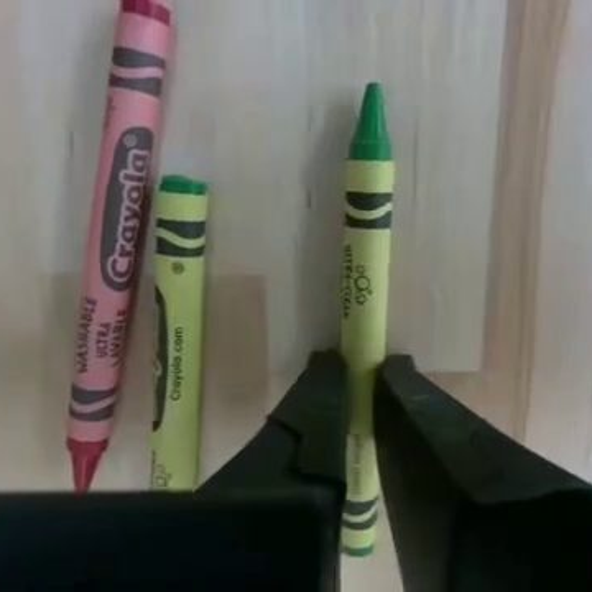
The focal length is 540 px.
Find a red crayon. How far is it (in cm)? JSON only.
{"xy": [119, 214], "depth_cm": 9.4}
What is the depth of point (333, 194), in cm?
10.0
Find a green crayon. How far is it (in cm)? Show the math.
Position in the image: (362, 262)
Edge pixels: (354, 556), (374, 85)
Apparent size = sqrt((374 - 354)^2 + (556 - 85)^2) = 471 px
Real size ≈ 9.1 cm
Depth = focal length * real size / apparent size = 540 * 9.1 / 471 = 10.4 cm
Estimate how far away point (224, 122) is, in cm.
9.6
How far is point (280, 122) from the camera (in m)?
0.097
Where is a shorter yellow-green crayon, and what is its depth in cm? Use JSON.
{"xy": [176, 329], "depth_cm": 9.7}
